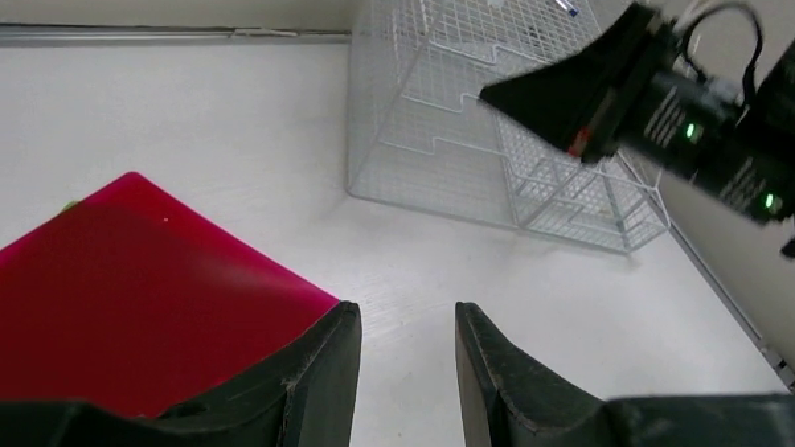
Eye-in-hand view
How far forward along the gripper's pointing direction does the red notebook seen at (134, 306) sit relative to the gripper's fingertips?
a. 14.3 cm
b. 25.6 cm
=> a
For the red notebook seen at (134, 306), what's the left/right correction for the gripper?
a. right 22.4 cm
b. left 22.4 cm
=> b
